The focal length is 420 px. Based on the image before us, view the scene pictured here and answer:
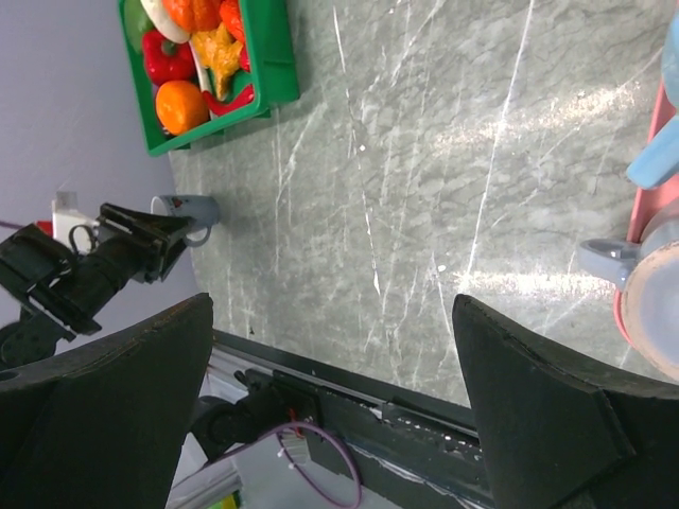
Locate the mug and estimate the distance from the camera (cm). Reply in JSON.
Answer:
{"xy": [196, 212], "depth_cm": 64.3}

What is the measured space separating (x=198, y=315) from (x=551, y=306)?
10.46 inches

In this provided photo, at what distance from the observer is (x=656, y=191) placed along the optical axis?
24.2 cm

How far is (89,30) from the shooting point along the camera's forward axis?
2.417 ft

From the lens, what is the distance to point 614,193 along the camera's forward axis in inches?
10.34

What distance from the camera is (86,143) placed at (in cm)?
73.0

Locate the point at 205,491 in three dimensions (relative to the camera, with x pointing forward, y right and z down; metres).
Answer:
(0.847, -0.291, 0.491)

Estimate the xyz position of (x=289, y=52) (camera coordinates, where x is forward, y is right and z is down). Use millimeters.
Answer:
(454, -64, -218)

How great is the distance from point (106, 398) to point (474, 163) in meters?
0.30

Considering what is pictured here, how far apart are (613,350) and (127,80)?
34.03 inches

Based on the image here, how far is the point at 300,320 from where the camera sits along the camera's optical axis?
0.57 meters

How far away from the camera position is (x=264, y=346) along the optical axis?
0.66 meters

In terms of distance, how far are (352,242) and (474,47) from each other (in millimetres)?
223

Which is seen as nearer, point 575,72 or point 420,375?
point 575,72

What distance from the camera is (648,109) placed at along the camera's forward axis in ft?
0.79

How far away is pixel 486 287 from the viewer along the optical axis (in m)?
0.35

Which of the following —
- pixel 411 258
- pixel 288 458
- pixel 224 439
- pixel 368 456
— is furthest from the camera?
pixel 288 458

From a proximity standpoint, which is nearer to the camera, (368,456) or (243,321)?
(368,456)
